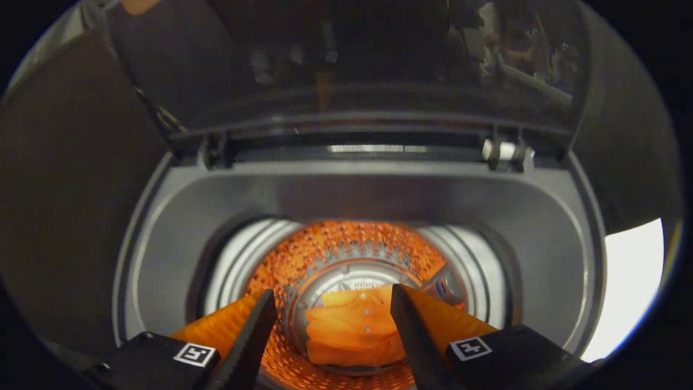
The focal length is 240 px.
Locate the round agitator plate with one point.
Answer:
[362, 278]

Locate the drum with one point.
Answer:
[244,256]

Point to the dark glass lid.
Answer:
(362,35)

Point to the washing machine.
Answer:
(362, 190)

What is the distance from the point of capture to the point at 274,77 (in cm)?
19.1

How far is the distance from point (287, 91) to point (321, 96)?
0.110ft

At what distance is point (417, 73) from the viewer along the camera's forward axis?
0.581ft

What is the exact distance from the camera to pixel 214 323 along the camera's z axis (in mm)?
93

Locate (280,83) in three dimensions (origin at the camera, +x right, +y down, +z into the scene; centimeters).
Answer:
(-6.1, -12.1, 19.5)

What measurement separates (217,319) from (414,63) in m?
0.26

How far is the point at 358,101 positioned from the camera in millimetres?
203

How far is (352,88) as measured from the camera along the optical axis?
0.20m

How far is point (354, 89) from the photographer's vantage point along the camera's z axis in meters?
0.20

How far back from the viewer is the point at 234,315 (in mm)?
107

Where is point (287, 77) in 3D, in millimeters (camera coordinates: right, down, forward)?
(-54, -125, 191)

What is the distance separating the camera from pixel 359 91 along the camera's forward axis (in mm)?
196
